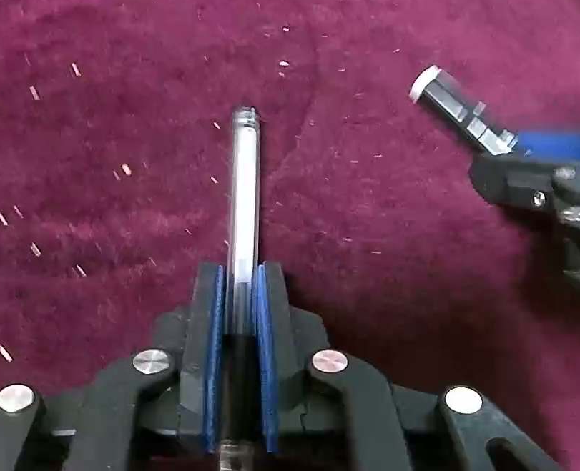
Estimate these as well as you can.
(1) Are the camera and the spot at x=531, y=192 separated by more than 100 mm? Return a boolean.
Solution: true
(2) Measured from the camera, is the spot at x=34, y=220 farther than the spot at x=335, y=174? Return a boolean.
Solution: false
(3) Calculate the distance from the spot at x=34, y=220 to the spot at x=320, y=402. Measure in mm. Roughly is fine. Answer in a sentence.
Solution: The spot at x=34, y=220 and the spot at x=320, y=402 sit about 105 mm from each other.
